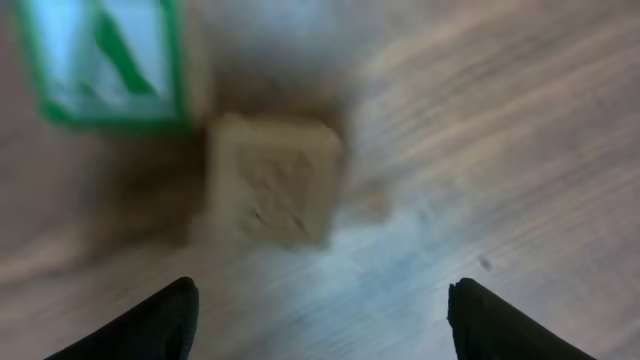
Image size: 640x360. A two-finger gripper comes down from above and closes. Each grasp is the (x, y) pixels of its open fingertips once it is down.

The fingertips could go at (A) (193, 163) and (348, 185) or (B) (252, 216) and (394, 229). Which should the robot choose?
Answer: A

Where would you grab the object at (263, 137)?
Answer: [[186, 164], [357, 173]]

